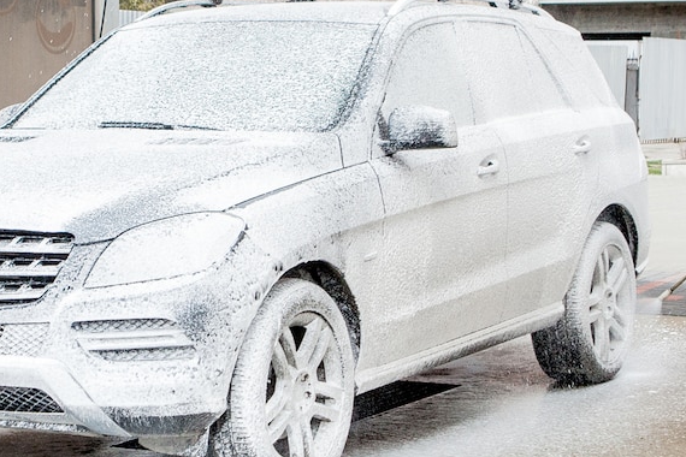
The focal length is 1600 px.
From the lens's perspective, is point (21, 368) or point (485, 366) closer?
point (21, 368)

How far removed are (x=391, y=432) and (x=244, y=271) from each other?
6.22 feet

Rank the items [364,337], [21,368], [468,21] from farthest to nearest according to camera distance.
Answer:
1. [468,21]
2. [364,337]
3. [21,368]

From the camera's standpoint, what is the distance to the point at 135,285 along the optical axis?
5.01m

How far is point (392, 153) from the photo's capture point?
613 cm

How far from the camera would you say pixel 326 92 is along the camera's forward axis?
621cm

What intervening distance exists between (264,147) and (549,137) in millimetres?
2042

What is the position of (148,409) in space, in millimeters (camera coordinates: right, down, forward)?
(-602, 561, 4970)

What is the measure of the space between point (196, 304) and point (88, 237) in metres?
0.42

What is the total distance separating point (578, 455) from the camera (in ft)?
20.8

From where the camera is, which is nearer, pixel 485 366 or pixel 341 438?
pixel 341 438

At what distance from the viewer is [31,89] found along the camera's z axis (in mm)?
13150

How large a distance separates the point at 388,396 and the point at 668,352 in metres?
2.08

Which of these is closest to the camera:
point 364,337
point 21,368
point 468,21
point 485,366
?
point 21,368

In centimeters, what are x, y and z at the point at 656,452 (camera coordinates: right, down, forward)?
(125, 90, 640)

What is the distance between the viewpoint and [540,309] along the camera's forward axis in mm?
7279

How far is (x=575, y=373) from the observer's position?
25.6 feet

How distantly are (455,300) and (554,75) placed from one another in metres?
1.78

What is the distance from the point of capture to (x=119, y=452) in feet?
21.2

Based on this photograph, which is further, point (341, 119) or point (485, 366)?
point (485, 366)

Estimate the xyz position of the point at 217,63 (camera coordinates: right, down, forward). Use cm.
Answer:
(-51, -68, 656)

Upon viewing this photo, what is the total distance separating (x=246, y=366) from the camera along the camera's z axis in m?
5.14

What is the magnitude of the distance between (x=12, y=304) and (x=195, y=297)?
59 centimetres
